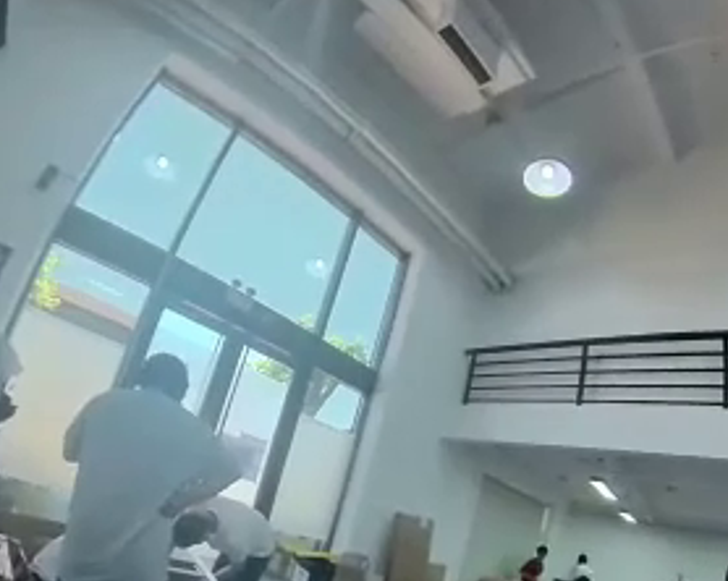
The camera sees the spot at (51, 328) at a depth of 8.3 ft.
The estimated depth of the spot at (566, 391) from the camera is 13.3 ft.
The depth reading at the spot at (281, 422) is 11.8 ft.
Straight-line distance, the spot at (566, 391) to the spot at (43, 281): 16.4 ft.
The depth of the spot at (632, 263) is 14.5 ft.
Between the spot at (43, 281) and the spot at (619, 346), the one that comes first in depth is the spot at (43, 281).
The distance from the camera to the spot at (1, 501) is 6.2 ft.
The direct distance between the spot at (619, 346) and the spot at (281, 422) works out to 12.0 ft.
